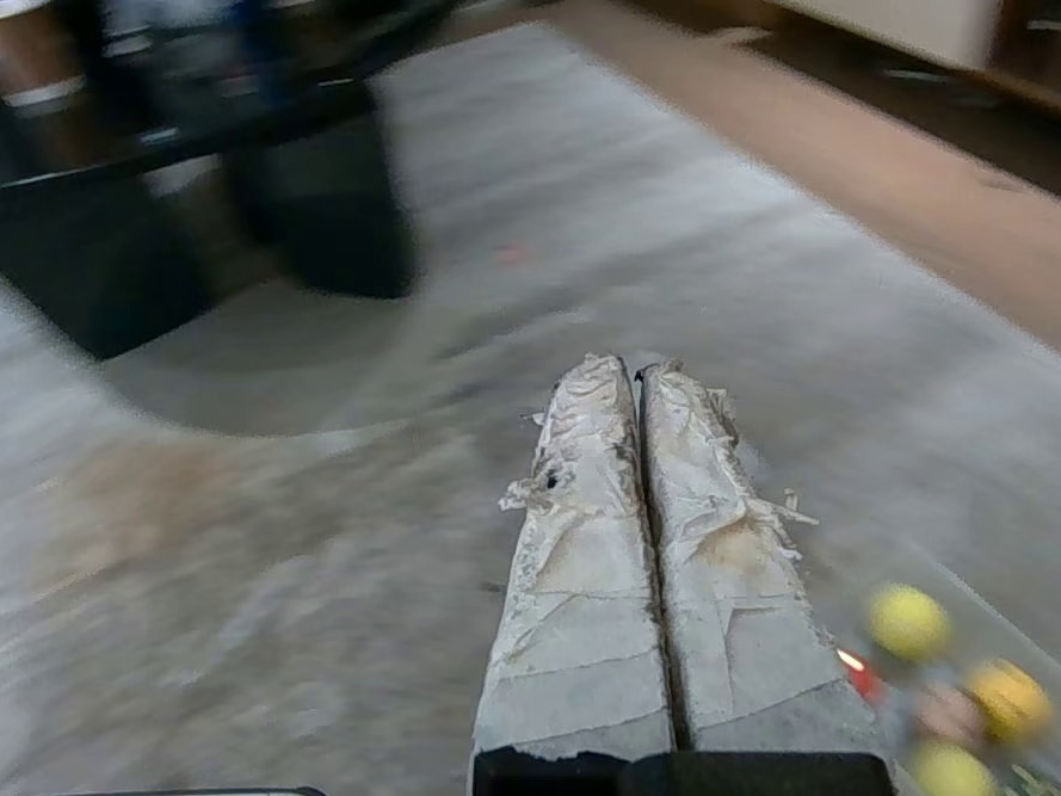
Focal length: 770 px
the fuzzy yellow-green tennis ball near [912, 624] breadth ... 7.6 cm
viewer distance to the fuzzy yellow-green tennis ball near [912, 624] ... 71.9 cm
